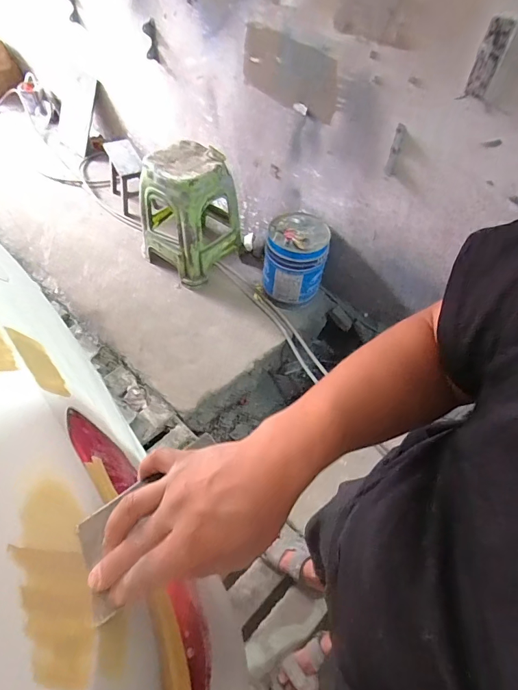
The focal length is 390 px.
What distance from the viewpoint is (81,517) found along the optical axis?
32.1cm

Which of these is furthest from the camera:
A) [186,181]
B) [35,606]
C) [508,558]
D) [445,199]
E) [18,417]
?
[186,181]

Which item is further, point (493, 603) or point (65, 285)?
point (65, 285)

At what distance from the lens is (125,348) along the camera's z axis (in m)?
1.713

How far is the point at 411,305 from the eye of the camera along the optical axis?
155.4 centimetres

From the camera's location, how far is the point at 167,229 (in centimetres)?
214.1

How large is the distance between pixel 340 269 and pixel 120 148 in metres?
1.449

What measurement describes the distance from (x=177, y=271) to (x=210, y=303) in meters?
0.217

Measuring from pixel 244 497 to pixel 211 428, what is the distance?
148.5 cm

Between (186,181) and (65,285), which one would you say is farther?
(65,285)

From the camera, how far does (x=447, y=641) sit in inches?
9.26

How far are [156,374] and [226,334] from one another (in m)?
0.360

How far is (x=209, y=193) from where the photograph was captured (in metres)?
1.741

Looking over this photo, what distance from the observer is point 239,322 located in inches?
74.02

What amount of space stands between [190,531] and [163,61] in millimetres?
2435

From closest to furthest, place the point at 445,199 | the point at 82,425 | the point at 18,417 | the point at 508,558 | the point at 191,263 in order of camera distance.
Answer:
the point at 508,558 < the point at 18,417 < the point at 82,425 < the point at 445,199 < the point at 191,263

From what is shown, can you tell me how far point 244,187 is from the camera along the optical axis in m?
2.005

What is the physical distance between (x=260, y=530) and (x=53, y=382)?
13.41 inches

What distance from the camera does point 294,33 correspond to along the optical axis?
4.664ft

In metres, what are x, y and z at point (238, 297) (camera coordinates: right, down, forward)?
(-0.106, -0.242, 1.999)

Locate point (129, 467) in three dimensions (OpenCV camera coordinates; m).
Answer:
(-0.152, 0.144, 0.460)

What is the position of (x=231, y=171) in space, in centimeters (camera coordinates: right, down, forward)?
(-13.4, -86.1, 194.9)

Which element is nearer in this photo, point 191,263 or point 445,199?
point 445,199
